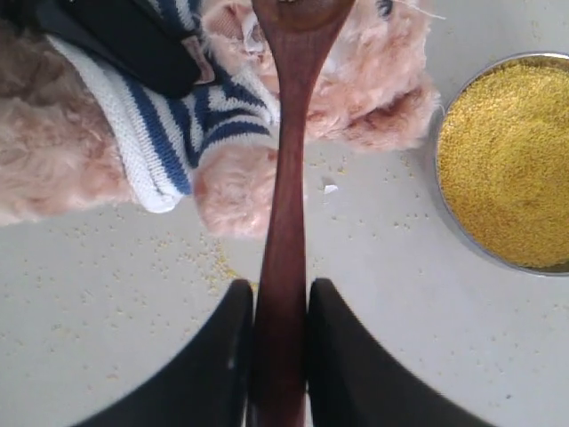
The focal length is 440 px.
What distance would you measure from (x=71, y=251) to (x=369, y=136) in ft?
0.780

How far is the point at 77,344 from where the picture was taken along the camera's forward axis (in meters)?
0.321

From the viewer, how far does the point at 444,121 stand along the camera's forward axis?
28.0cm

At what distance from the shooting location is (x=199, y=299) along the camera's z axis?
325 mm

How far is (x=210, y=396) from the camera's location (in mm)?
66

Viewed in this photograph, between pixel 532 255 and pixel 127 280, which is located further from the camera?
pixel 127 280

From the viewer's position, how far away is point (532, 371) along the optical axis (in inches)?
12.54

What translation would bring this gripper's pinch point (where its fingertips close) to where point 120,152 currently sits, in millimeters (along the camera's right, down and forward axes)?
(-71, -51, 75)

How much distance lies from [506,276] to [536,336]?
0.155ft

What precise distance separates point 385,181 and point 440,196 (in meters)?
0.067

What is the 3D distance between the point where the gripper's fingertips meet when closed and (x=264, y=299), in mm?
22

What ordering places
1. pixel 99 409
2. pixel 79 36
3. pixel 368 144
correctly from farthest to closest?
pixel 99 409
pixel 368 144
pixel 79 36

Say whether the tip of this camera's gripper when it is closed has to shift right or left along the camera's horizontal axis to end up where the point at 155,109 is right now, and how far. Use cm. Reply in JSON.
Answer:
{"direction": "left", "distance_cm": 5.6}

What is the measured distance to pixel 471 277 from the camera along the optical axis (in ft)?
1.070

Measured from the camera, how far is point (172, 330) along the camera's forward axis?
323mm

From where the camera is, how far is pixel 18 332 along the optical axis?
1.059ft

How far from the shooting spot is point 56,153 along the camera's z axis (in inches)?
7.76

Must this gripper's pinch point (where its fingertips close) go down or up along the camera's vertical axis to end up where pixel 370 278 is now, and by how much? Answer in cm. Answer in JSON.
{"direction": "down", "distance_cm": 3.1}

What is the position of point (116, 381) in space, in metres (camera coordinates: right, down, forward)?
(-0.120, 0.134, 0.318)

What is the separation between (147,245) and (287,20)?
0.249 m

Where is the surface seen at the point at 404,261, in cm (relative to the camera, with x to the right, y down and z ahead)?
(9.1, 4.9, 32.8)

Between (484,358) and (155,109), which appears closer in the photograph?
(155,109)

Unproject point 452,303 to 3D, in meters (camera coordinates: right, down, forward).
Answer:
(0.125, 0.080, 0.324)

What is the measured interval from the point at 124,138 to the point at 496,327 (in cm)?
28.7

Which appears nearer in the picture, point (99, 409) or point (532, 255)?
point (532, 255)

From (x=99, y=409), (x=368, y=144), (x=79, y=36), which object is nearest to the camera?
(x=79, y=36)
